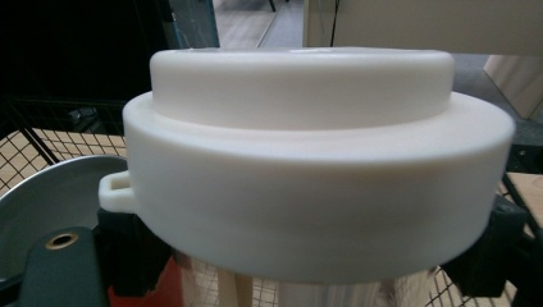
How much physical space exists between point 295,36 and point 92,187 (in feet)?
8.081

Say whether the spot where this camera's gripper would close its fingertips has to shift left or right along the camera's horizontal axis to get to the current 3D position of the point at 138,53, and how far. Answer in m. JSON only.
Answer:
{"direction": "left", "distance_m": 0.581}

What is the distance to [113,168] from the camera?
180 mm

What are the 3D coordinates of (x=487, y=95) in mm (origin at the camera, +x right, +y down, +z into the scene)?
(1229, -335, 1560)

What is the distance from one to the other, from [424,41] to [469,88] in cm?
59.4

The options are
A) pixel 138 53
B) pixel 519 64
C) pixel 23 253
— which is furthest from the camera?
pixel 519 64

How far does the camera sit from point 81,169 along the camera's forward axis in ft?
0.590

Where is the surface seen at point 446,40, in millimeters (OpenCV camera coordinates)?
(806, -523, 1262)

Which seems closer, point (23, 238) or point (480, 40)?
point (23, 238)

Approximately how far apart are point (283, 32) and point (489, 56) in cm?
155.3

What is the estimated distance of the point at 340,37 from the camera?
1.295 metres

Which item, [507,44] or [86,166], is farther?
[507,44]

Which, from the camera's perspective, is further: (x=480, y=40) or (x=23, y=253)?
(x=480, y=40)

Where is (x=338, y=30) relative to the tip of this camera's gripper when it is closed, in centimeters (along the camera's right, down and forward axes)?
(30.6, -58.1, 116.2)

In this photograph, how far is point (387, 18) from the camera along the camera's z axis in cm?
121.9

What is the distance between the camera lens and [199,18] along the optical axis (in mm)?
1614

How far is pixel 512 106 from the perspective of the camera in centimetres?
148.2

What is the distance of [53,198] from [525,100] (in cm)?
191.2

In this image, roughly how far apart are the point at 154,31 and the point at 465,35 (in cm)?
138.9

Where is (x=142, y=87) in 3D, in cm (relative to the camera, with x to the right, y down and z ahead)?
(-59.5, -31.2, 129.2)

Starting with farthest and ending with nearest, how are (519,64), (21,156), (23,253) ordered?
(519,64), (21,156), (23,253)

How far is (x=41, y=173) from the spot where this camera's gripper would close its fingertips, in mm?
160

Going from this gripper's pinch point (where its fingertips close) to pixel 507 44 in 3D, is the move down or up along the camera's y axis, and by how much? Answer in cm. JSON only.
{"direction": "up", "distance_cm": 50.9}

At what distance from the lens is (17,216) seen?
0.161m

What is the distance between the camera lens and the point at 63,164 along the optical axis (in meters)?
0.174

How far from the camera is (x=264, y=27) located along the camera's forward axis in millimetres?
2648

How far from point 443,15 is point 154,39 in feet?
4.166
